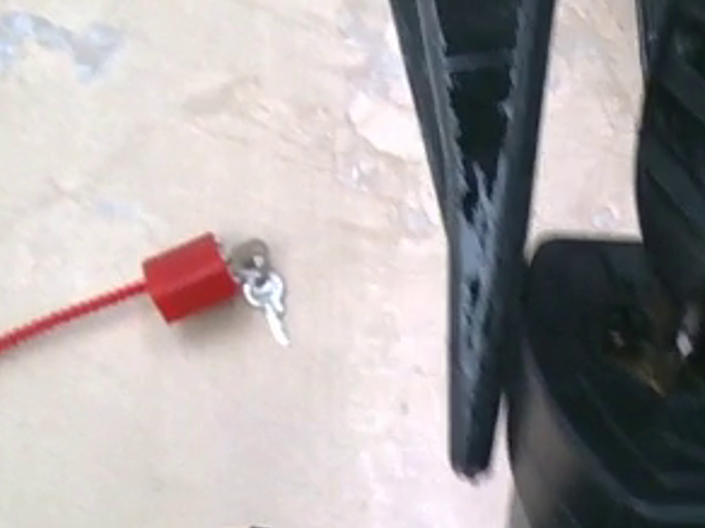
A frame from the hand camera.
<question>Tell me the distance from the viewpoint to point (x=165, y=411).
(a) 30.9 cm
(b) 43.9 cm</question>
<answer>b</answer>
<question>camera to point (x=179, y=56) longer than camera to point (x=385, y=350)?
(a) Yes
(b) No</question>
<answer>a</answer>
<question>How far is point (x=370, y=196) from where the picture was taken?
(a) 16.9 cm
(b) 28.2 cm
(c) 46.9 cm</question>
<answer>c</answer>
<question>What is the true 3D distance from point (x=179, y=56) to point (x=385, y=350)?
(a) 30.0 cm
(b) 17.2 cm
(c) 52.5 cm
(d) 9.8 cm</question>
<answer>b</answer>
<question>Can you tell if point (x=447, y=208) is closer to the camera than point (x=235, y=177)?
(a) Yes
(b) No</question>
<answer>a</answer>
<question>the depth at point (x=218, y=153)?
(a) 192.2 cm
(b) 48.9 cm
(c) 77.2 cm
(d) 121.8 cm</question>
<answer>b</answer>
